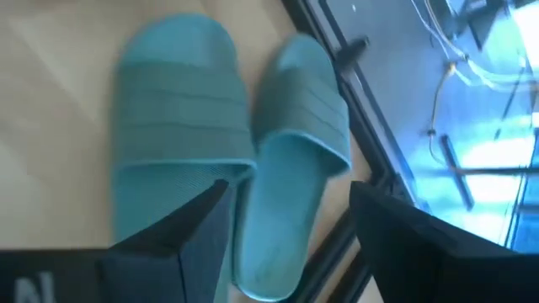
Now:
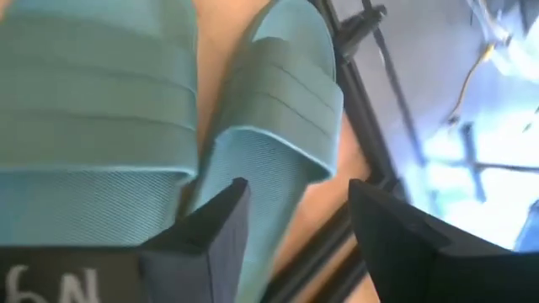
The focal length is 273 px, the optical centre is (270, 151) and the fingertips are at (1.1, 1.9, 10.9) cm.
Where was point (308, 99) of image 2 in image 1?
[325, 108]
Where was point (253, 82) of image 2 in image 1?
[285, 98]
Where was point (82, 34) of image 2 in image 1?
[175, 72]
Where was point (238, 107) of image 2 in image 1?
[276, 115]
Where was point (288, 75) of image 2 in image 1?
[307, 91]
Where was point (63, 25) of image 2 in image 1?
[161, 67]
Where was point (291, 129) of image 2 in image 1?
[317, 130]
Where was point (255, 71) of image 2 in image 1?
[285, 90]
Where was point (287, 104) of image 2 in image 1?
[311, 112]
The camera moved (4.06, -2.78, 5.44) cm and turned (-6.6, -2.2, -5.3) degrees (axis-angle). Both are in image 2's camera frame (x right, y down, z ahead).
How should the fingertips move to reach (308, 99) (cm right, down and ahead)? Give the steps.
Same point in image 1: (325, 108)
Lens distortion: small
With the camera's turn undone = (325, 108) rotated by (6.6, 2.2, 5.3) degrees = (343, 81)
Parallax in x = 343 - 308 = 35 px
Pixels from centre = 343 - 270 = 73 px
Depth = (focal length * move right - pixels from centre * move ahead) / parallax = (273 * 4.06 - 73 * 5.44) / 35 = (1108.38 - 397.12) / 35 = 711.26 / 35 = 20.3 cm
Right of the camera = (x - centre x) * depth / focal length = (308 - 270) * 20.3 / 273 = 2.8 cm
Down from the camera = (y - centre y) * depth / focal length = (99 - 151) * 20.3 / 273 = -3.9 cm
From the fingertips = (right, down, depth) - fingertips = (2.8, -3.9, 20.3) - (1.1, 1.9, 10.9) = (1.7, -5.8, 9.4) cm
Would the fingertips close on that exact spot? no
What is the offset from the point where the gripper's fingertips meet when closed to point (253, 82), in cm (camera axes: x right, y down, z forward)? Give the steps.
Same point in image 1: (285, 98)
Lens distortion: small
With the camera's turn undone = (285, 98) rotated by (6.6, 2.2, 5.3) degrees = (303, 66)
Parallax in x = 303 - 253 = 50 px
Pixels from centre = 303 - 270 = 33 px
Depth = (focal length * move right - pixels from centre * move ahead) / parallax = (273 * 4.06 - 33 * 5.44) / 50 = (1108.38 - 179.52) / 50 = 928.86 / 50 = 18.6 cm
Right of the camera = (x - centre x) * depth / focal length = (253 - 270) * 18.6 / 273 = -1.2 cm
Down from the camera = (y - centre y) * depth / focal length = (82 - 151) * 18.6 / 273 = -4.7 cm
From the fingertips = (right, down, depth) - fingertips = (-1.2, -4.7, 18.6) - (1.1, 1.9, 10.9) = (-2.3, -6.6, 7.7) cm
Would the fingertips close on that exact spot? no
